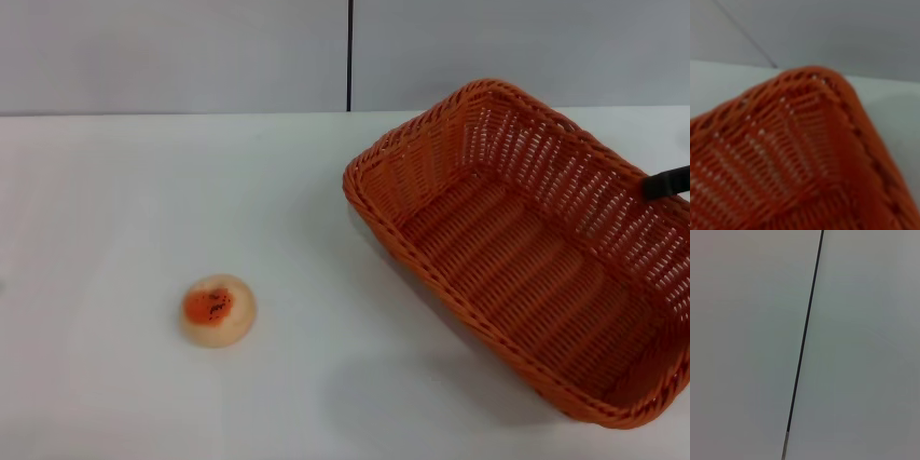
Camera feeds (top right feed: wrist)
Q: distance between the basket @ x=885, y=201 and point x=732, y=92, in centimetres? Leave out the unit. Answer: 27.2
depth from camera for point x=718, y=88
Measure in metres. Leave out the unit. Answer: 0.499
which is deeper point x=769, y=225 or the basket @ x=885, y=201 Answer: point x=769, y=225
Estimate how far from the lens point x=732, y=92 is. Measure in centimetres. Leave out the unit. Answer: 48.7
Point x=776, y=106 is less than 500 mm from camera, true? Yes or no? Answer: yes
